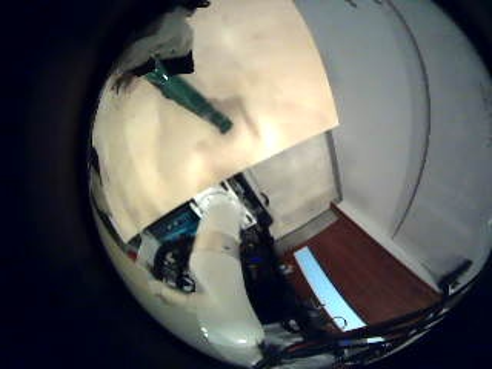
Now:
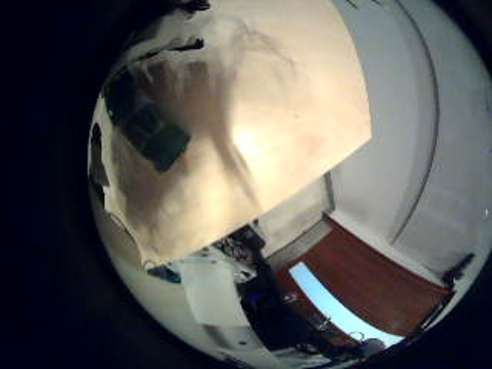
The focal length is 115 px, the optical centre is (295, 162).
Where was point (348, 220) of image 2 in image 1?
[353, 211]
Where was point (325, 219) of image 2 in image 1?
[332, 208]
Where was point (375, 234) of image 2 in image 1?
[379, 226]
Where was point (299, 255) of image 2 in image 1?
[305, 240]
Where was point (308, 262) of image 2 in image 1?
[312, 247]
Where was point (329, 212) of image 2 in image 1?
[337, 203]
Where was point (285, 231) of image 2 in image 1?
[294, 217]
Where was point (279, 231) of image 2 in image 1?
[288, 216]
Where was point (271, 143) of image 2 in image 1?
[266, 127]
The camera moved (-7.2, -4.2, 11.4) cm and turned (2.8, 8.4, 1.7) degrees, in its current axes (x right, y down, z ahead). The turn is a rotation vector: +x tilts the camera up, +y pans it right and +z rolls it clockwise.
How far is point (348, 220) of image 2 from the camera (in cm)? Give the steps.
Match in image 1: (353, 211)
Lens distortion: too large to triangulate
Depth ≈ 117.1 cm
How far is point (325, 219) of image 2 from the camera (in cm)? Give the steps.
Match in image 1: (332, 208)
Lens distortion: small
Without the rotation = (332, 208) rotated by (-2.8, -8.4, -1.7) degrees = (316, 212)
Disparity in x = 316 − 325 = -9 px, too small to triangulate
Depth ≈ 137.9 cm
